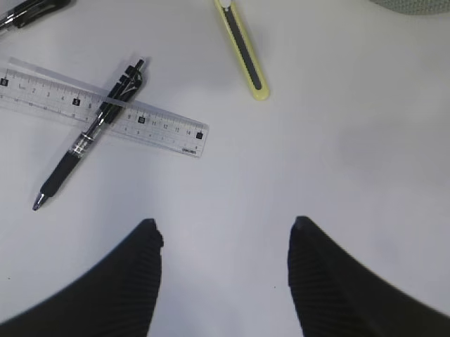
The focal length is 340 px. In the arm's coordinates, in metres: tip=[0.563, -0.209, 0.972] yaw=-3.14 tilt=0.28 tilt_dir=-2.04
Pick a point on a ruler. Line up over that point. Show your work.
Ruler: at (27, 94)
Going straight down, the gripper lands at: (192, 147)
Gap right in the image ≈ -0.123 m
Gap up in the image ≈ 0.044 m
Image right, in the arm's axes = (cos(yaw), sin(yaw)) = (cos(-3.14), sin(-3.14)) = (-1.000, -0.002)
Image up, in the arm's axes = (-sin(yaw), cos(yaw)) = (0.002, -1.000)
Move = gap right × image right + gap up × image up = -0.123 × (-1.000, -0.002) + 0.044 × (0.002, -1.000) = (0.123, -0.044) m
Goal = tip + move = (0.563, -0.209) + (0.123, -0.044) = (0.686, -0.253) m
Length of the move = √(0.123² + (-0.044)²) = 0.131 m
Already lined up (within 0.02 m)? 0.131 ≥ 0.02, so no
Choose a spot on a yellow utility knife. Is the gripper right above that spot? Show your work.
Yellow utility knife: at (244, 52)
Going straight down, the gripper lands at: (192, 147)
Gap right in the image ≈ 0.044 m
Gap up in the image ≈ 0.080 m
Image right, in the arm's axes = (cos(yaw), sin(yaw)) = (cos(-3.14), sin(-3.14)) = (-1.000, -0.002)
Image up, in the arm's axes = (-sin(yaw), cos(yaw)) = (0.002, -1.000)
Move = gap right × image right + gap up × image up = 0.044 × (-1.000, -0.002) + 0.080 × (0.002, -1.000) = (-0.044, -0.080) m
Goal = tip + move = (0.563, -0.209) + (-0.044, -0.080) = (0.519, -0.289) m
Length of the move = √((-0.044)² + (-0.080)²) = 0.091 m
Lined up (within 0.02 m)? 0.091 ≥ 0.02, so no
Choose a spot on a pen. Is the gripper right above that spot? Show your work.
Pen: at (129, 84)
Going straight down, the gripper lands at: (192, 147)
Gap right in the image ≈ -0.050 m
Gap up in the image ≈ 0.052 m
Image right, in the arm's axes = (cos(yaw), sin(yaw)) = (cos(-3.14), sin(-3.14)) = (-1.000, -0.002)
Image up, in the arm's axes = (-sin(yaw), cos(yaw)) = (0.002, -1.000)
Move = gap right × image right + gap up × image up = -0.050 × (-1.000, -0.002) + 0.052 × (0.002, -1.000) = (0.050, -0.052) m
Goal = tip + move = (0.563, -0.209) + (0.050, -0.052) = (0.613, -0.261) m
Length of the move = √(0.050² + (-0.052)²) = 0.072 m
Lined up (within 0.02 m)? 0.072 ≥ 0.02, so no
